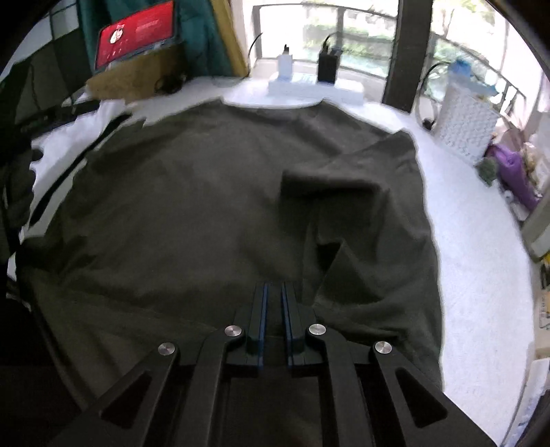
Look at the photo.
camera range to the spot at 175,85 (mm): 394
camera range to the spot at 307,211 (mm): 166
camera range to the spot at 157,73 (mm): 344
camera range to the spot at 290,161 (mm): 211
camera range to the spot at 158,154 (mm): 228
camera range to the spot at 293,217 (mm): 166
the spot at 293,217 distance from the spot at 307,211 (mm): 12
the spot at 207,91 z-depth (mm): 375
